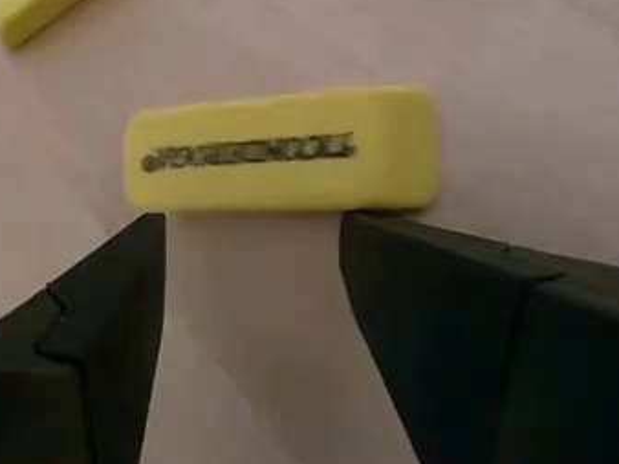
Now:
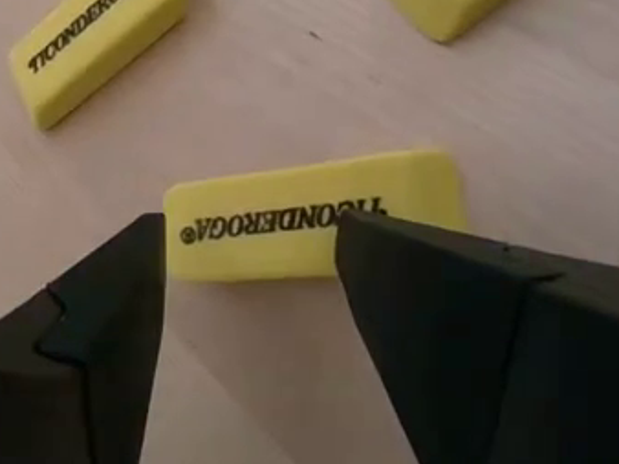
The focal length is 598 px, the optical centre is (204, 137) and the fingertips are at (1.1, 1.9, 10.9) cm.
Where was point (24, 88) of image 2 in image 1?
out of view
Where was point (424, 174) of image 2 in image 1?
[400, 112]
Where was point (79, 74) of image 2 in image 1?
out of view
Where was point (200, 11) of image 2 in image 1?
out of view
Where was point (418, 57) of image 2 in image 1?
out of view
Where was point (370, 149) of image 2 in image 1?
[345, 82]
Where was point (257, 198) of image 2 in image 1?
[223, 129]
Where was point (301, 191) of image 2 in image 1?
[269, 123]
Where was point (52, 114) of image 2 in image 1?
[18, 32]
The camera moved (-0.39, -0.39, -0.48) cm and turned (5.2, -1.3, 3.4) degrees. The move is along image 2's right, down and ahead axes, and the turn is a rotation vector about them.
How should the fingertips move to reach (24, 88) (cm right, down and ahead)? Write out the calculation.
In image 1: out of view, so can't triangulate
Depth by eye: about 15.2 cm
Right of the camera = (x - centre x) * depth / focal length = (24 - 204) * 15.2 / 598 = -4.6 cm
Down from the camera = (y - centre y) * depth / focal length = (88 - 137) * 15.2 / 598 = -1.2 cm
From the fingertips = (right, down, depth) - fingertips = (-4.6, -1.2, 15.2) - (1.1, 1.9, 10.9) = (-5.7, -3.1, 4.3) cm
Between the fingers? no
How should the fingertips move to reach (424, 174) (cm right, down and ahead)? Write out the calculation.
In image 1: (400, 112)
Lens distortion: small
With the camera's turn undone = (400, 112) rotated by (-5.2, 1.3, -3.4) degrees = (415, 154)
Disparity in y = 154 - 174 = -20 px
Pixels from centre = 154 - 137 = 17 px
Depth = (focal length * move down - pixels from centre * move ahead) / disparity = (598 * (-0.39) - 17 * (-0.48)) / (-20) = (-233.22 - (-8.16)) / (-20) = -225.06 / (-20) = 11.3 cm
Right of the camera = (x - centre x) * depth / focal length = (424 - 204) * 11.3 / 598 = 4.2 cm
Down from the camera = (y - centre y) * depth / focal length = (174 - 137) * 11.3 / 598 = 0.7 cm
From the fingertips = (right, down, depth) - fingertips = (4.2, 0.7, 11.3) - (1.1, 1.9, 10.9) = (3.1, -1.2, 0.4) cm
Between the fingers? maybe
